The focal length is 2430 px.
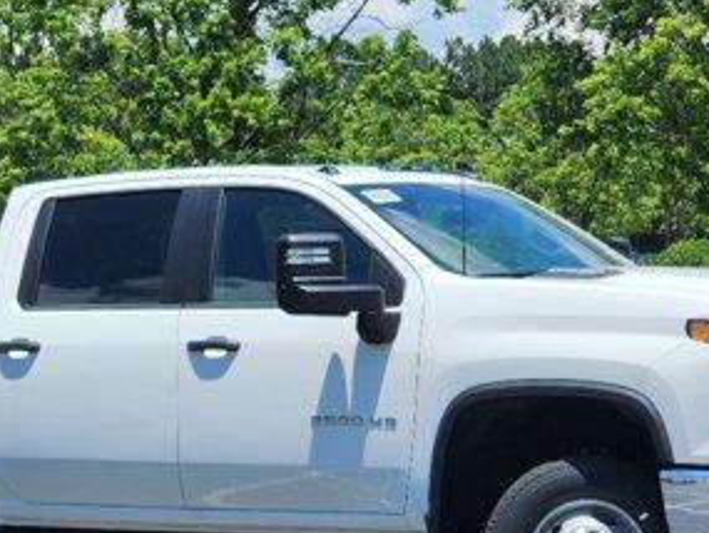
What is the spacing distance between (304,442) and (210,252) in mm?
1001

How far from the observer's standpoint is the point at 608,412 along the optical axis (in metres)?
9.88

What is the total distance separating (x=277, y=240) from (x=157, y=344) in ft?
2.56

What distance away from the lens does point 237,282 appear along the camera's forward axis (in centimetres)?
1054

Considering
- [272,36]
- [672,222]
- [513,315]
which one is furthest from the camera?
[672,222]

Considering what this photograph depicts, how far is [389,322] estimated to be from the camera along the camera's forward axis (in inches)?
394

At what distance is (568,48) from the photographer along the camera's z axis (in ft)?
200

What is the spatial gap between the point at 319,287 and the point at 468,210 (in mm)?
1066

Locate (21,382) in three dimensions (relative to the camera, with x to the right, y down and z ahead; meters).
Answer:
(-1.50, 0.52, 10.84)

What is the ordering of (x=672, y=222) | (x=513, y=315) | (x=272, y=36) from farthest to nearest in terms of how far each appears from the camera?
(x=672, y=222) → (x=272, y=36) → (x=513, y=315)

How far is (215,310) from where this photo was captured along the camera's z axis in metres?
10.5

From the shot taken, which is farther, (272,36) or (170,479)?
(272,36)

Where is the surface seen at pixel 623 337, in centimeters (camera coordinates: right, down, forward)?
(105, 28, 959)

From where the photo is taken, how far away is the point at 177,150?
3878 centimetres

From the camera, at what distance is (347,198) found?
10406 millimetres

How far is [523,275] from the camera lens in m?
10.2

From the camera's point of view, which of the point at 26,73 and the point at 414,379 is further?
the point at 26,73

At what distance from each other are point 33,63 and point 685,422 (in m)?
36.8

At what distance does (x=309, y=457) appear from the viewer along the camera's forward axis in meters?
10.2

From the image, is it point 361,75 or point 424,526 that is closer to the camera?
point 424,526

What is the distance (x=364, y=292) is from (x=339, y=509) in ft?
3.12

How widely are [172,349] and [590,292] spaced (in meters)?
1.91

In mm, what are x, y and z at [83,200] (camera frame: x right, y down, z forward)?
(-1241, -303, 11099)
